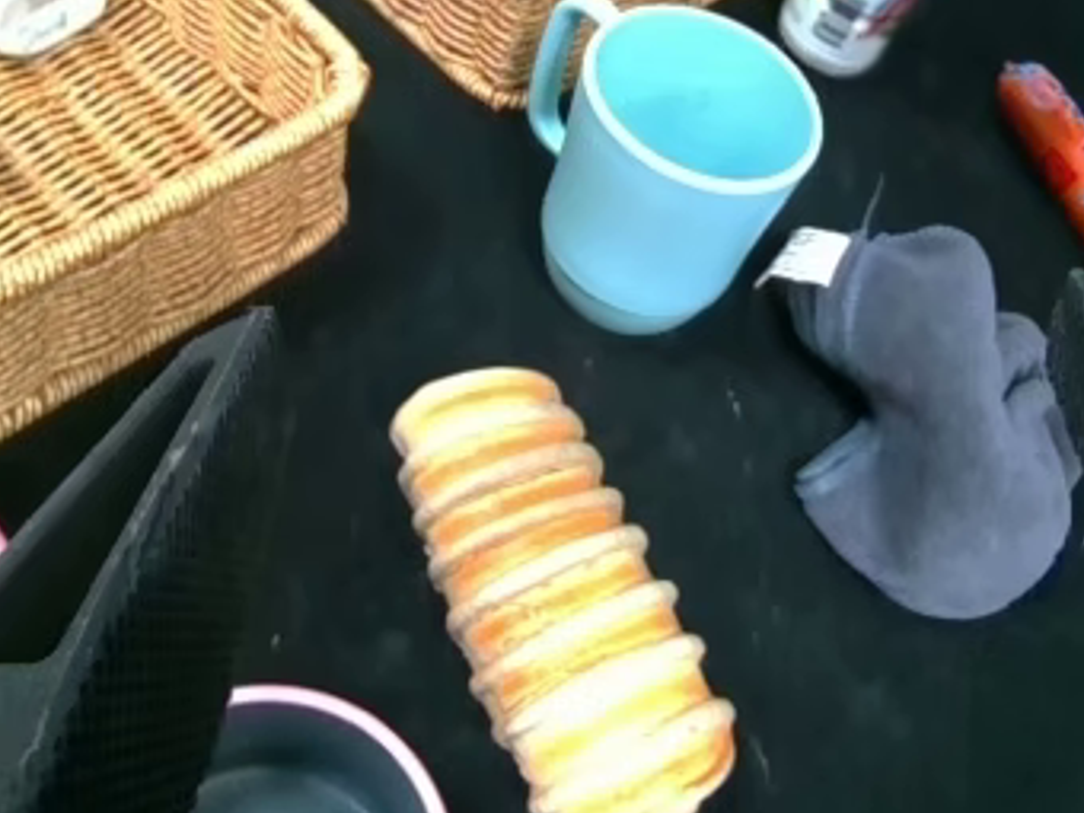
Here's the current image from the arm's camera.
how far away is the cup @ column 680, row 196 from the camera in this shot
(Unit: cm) 31.2 centimeters.
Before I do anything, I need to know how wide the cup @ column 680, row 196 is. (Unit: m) 0.078 meters.
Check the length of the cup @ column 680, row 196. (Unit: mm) 112 millimeters.
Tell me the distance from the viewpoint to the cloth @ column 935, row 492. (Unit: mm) 345 millimeters.
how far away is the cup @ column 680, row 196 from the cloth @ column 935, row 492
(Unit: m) 0.133 meters.
